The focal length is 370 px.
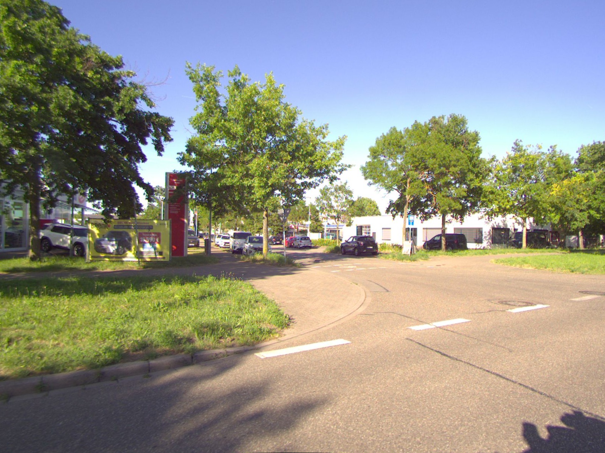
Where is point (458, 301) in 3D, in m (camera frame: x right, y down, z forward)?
(3.61, 1.68, 8.68)

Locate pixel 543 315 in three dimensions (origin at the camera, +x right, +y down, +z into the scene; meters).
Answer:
(4.61, 1.63, 7.23)

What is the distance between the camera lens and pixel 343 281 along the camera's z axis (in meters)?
12.5

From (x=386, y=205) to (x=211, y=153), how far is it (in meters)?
16.3

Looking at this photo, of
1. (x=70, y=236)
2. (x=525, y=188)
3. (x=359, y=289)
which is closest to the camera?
(x=359, y=289)

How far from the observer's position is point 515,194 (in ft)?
114

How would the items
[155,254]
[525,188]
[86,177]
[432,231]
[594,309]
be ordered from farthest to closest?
1. [432,231]
2. [525,188]
3. [155,254]
4. [86,177]
5. [594,309]

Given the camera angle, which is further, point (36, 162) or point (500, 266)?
point (500, 266)

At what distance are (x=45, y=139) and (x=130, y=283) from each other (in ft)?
22.1

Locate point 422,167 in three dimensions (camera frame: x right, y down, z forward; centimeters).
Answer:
(896, -420, 2796)

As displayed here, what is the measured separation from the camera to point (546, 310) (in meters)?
7.75

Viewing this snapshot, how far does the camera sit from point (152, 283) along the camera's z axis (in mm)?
9874

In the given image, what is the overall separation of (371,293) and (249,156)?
11099mm

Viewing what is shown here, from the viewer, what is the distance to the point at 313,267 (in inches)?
671

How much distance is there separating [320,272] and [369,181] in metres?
12.4

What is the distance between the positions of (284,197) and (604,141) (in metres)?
20.0

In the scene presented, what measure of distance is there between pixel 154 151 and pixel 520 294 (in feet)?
48.6

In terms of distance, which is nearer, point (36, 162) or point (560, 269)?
point (36, 162)

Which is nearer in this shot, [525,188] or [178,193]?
[178,193]

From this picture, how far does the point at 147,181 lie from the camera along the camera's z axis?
15320mm

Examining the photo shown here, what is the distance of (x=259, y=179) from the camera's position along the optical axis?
55.7 feet

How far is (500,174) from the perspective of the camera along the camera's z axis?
36167 millimetres

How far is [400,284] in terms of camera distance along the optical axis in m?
11.5
